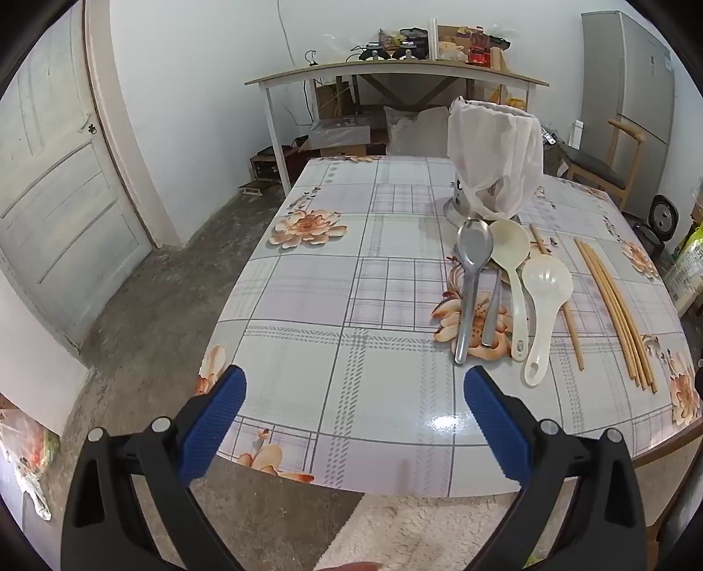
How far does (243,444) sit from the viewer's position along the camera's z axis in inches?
6.75

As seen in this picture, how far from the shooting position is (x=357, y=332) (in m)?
0.24

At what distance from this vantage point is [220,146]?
4.426 ft

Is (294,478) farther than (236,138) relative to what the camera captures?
No

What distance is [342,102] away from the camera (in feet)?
4.83

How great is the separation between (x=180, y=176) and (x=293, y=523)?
1578 mm

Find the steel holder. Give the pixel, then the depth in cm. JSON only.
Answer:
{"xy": [459, 207], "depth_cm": 33.1}

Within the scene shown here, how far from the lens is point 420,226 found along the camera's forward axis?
340 millimetres

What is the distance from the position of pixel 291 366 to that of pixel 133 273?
1555mm

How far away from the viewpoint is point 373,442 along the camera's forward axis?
0.17 m

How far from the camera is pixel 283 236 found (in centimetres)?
35.7

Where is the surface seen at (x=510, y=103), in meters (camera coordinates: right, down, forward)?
(1.094, -1.328, 1.264)

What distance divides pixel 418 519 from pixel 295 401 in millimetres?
136

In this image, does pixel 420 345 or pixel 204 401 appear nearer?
pixel 204 401

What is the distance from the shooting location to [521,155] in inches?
8.71

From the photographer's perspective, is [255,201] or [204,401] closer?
[204,401]

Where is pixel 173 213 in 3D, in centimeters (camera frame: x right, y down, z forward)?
(-95.7, -44.4, 117.0)

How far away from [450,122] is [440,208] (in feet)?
0.46
